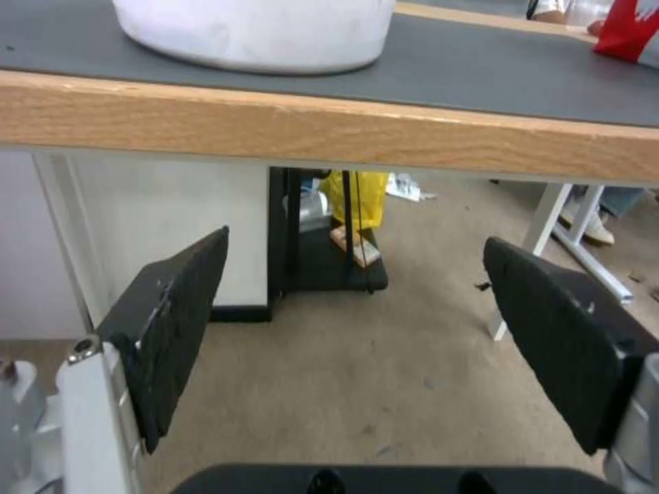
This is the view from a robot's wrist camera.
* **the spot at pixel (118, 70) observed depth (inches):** 7.1
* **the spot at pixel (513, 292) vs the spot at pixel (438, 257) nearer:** spot at pixel (513, 292)
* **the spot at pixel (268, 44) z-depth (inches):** 7.6
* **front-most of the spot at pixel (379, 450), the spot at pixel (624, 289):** spot at pixel (379, 450)
